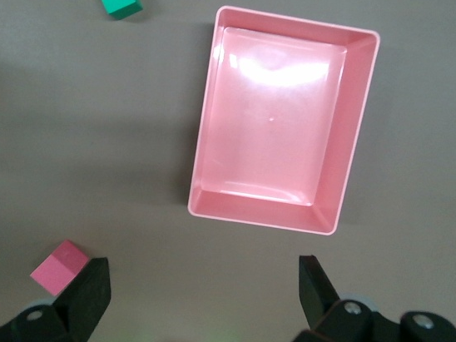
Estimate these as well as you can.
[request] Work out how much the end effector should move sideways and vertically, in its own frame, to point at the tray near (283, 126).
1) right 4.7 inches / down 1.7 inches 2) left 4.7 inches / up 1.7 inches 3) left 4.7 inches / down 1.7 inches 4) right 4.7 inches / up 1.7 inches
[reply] 4
